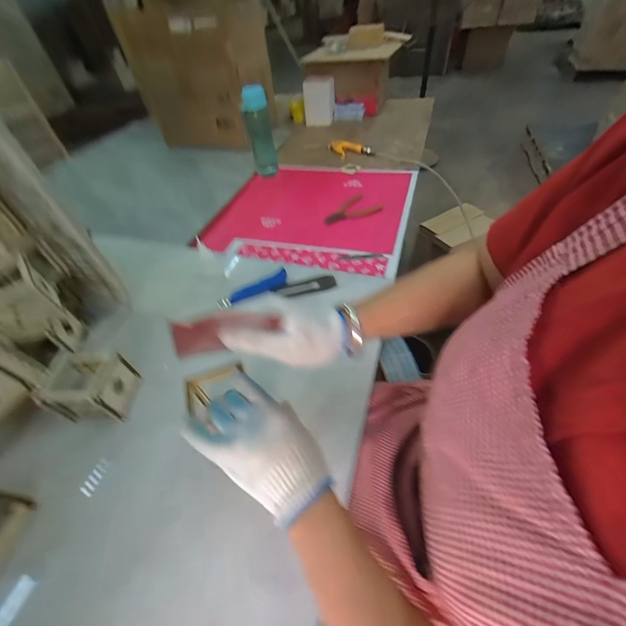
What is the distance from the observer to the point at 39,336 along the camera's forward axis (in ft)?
1.54

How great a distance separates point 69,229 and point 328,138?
3.325 feet

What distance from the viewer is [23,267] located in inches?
18.12

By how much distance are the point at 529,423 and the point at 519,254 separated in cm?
15.6

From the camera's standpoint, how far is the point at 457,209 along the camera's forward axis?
1.32 metres

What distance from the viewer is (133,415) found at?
18.42 inches

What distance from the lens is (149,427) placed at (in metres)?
0.46

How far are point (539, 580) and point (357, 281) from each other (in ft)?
1.70

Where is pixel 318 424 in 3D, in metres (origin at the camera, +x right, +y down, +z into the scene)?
(0.008, 0.158, 0.427)

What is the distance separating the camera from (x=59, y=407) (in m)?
0.44

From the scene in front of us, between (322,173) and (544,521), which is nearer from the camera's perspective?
(544,521)

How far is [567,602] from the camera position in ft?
0.41

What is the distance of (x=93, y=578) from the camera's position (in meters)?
0.33

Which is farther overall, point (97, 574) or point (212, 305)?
point (212, 305)

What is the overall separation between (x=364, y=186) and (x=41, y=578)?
999 mm

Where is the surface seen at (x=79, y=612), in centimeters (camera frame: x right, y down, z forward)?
(-24.6, 31.5, 31.6)

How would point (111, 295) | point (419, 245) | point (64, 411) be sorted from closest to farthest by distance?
point (64, 411)
point (111, 295)
point (419, 245)

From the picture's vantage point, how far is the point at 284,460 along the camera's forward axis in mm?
299

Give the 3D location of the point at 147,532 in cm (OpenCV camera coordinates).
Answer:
(-20.2, 26.7, 36.5)

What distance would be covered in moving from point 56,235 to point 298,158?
842mm

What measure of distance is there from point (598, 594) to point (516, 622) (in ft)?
0.14

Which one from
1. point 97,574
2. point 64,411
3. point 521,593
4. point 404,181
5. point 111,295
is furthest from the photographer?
point 404,181

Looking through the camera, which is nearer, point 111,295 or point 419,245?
point 111,295
